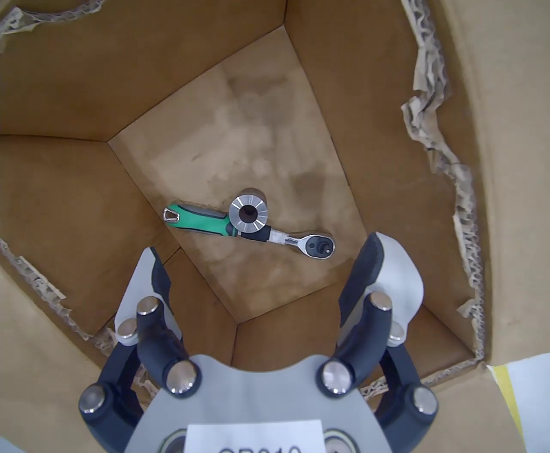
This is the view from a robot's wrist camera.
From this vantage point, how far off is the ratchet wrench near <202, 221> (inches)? 9 in
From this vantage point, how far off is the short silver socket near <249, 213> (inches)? 9 in
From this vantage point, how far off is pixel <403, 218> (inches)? 7 in
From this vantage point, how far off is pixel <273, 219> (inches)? 10 in
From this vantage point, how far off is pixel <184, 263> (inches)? 10 in
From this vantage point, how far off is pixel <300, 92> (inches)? 8 in
